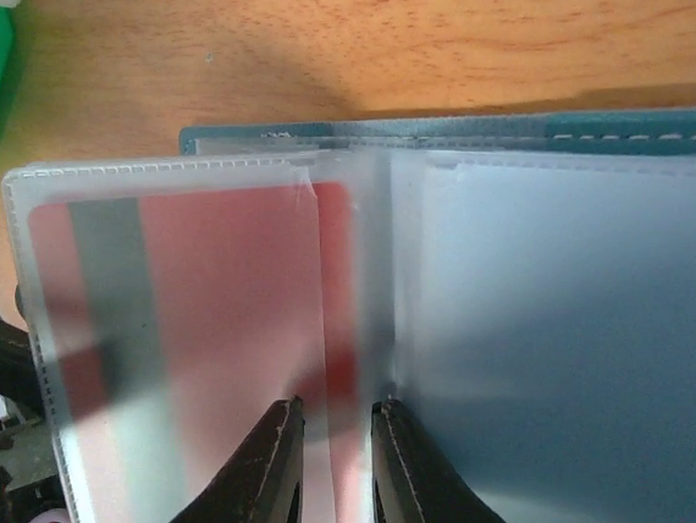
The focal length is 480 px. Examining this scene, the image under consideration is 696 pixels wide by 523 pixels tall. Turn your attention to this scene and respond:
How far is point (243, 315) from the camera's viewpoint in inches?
3.28

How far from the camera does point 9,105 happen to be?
26.0 cm

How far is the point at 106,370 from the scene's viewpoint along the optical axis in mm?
81

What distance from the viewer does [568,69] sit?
0.213 ft

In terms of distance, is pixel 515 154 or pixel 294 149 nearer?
pixel 515 154

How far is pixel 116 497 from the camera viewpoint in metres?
0.090

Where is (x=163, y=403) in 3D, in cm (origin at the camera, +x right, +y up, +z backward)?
(-3.4, -2.6, -8.6)

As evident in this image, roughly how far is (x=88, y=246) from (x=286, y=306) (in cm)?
3.3

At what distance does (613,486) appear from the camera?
65mm

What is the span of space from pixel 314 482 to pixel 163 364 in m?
0.038

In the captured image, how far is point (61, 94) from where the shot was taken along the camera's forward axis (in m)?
0.200

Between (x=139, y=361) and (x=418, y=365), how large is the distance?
0.048 metres

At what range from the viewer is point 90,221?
71mm

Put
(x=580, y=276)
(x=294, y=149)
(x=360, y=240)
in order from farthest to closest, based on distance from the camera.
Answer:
(x=294, y=149) → (x=360, y=240) → (x=580, y=276)

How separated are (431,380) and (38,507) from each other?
1.173 feet

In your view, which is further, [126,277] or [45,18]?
[45,18]

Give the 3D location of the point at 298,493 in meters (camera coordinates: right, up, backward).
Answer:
(-0.009, -0.041, -0.086)

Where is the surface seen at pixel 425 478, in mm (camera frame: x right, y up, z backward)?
(10, -28, -63)

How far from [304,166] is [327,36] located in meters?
0.030

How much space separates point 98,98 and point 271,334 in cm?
14.0

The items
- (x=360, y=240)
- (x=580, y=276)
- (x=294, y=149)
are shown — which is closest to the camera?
(x=580, y=276)

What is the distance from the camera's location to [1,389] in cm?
9.4
